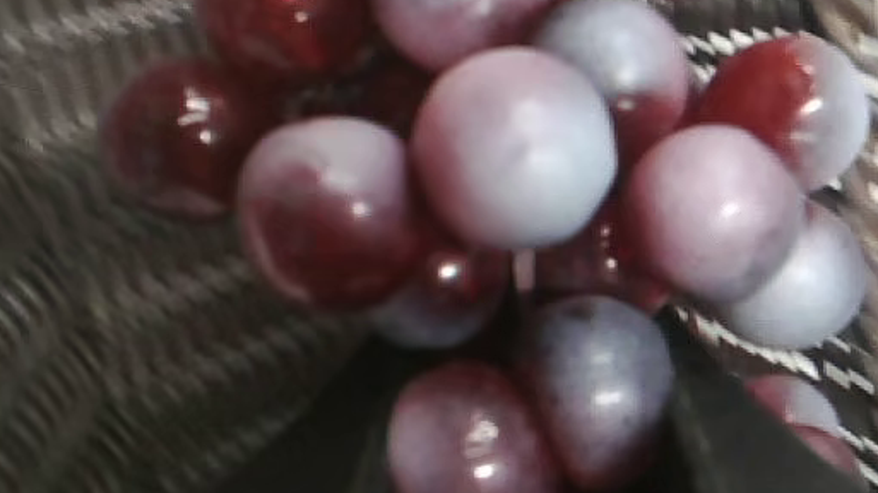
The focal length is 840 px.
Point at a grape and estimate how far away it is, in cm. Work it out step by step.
Location: (521, 153)
Opposite edges: (421, 183), (608, 115)
Size in pixels = √((608 - 421)² + (183 - 115)²) = 199 px
Actual size ≈ 1.9 cm
Depth = focal length × actual size / size in pixels = 840 × 1.9 / 199 = 8.0 cm
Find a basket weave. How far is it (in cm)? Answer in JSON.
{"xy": [108, 326], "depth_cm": 19.6}
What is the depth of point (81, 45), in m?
0.194
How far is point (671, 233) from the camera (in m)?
0.084
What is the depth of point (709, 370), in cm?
9.5
